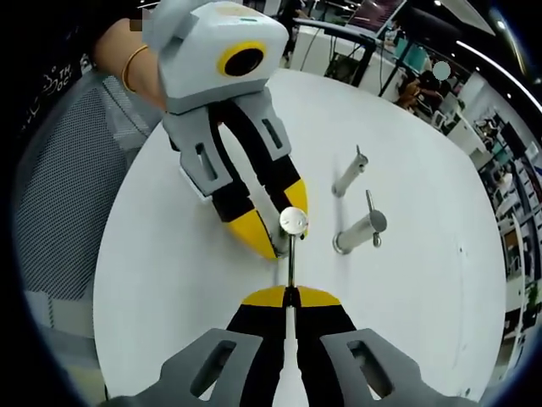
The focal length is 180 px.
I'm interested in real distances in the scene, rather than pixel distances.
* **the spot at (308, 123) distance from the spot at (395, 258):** 9.5 inches
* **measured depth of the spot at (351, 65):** 56.9 inches
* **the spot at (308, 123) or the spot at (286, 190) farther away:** The spot at (308, 123)
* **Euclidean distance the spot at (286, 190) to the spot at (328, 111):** 10.2 inches
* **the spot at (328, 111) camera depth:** 12.0 inches
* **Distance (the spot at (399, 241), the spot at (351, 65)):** 84.2 inches
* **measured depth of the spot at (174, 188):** 7.1 inches
